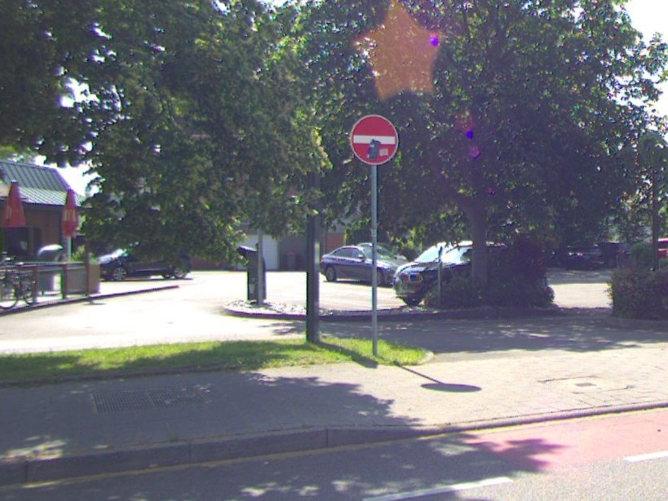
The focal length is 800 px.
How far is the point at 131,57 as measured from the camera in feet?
25.6

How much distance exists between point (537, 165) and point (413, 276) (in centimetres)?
601

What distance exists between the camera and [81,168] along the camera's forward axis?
30.9 ft

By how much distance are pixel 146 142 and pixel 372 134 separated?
2749 mm

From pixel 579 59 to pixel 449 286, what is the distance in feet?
20.2

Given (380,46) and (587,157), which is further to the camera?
(587,157)

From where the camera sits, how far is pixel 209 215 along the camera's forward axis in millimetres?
8154

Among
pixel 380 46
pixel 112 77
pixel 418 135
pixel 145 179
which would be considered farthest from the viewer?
pixel 418 135

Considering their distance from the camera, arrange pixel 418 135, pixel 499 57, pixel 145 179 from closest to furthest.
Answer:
1. pixel 145 179
2. pixel 418 135
3. pixel 499 57

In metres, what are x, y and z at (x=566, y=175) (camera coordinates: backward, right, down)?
(-18.10, 5.39, -1.70)

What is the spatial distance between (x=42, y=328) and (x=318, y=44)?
732cm

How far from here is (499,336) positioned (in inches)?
495

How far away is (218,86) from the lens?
27.3 ft

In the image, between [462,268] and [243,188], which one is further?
[462,268]

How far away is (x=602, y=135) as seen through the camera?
18802mm

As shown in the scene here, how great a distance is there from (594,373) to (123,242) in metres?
5.43

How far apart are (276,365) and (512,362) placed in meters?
2.71

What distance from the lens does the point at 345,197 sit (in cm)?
1763

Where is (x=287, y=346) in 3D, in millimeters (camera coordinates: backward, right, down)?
(-10266, -530, 1128)

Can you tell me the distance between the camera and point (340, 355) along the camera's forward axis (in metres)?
9.71

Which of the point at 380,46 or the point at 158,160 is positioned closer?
the point at 158,160

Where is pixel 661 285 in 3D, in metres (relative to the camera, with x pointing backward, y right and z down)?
(-13.95, 5.96, 0.65)

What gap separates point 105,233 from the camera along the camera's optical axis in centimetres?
951
